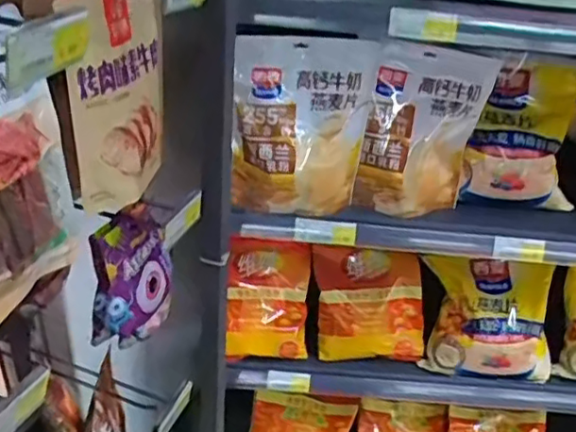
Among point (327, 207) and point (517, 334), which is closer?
point (327, 207)

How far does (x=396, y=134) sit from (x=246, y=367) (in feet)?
1.82

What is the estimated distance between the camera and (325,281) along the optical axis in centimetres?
124.6

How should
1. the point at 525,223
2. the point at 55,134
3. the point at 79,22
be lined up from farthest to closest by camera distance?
the point at 525,223, the point at 55,134, the point at 79,22

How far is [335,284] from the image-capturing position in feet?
4.09

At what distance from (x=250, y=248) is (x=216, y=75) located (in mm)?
575

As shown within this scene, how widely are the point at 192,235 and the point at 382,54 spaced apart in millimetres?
381

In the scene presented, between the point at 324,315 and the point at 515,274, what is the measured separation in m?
0.37

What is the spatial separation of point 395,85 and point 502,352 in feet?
1.93

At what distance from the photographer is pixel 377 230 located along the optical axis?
1.01 metres

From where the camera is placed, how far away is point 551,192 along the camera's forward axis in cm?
107.9

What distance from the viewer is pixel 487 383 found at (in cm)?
122.8

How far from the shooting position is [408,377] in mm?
1229

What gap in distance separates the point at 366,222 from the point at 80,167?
50.4cm

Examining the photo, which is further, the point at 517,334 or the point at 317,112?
the point at 517,334

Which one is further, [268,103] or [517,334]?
[517,334]

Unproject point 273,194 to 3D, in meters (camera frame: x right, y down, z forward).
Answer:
(-0.023, -0.034, 0.975)

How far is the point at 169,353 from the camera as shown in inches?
57.12

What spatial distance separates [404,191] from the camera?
3.348 ft

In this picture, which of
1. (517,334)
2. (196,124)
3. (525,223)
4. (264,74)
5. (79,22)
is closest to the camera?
(79,22)

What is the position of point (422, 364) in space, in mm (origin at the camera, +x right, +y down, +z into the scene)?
(271, 300, 1246)

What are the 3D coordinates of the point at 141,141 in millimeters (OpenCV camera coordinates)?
(-166, -85, 697)

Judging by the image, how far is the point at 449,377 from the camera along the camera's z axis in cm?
122.8
